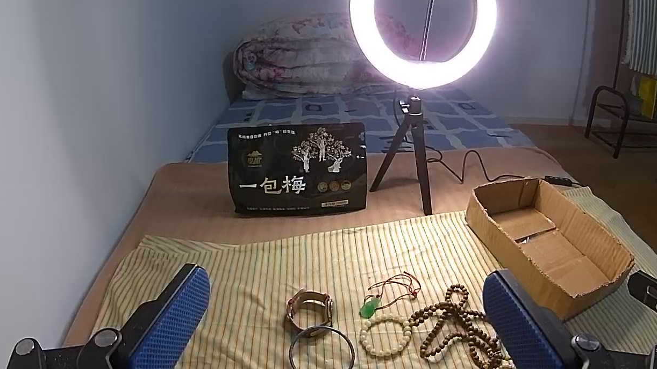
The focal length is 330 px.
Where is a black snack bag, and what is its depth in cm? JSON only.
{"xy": [297, 168], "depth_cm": 55.6}
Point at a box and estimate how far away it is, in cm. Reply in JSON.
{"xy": [586, 237], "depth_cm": 42.9}
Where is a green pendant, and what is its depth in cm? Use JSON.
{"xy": [370, 309], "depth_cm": 38.7}
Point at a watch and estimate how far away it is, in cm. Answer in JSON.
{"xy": [311, 309], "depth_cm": 39.0}
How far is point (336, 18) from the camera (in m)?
1.21
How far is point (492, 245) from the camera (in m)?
0.45
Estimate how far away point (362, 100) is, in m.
1.26
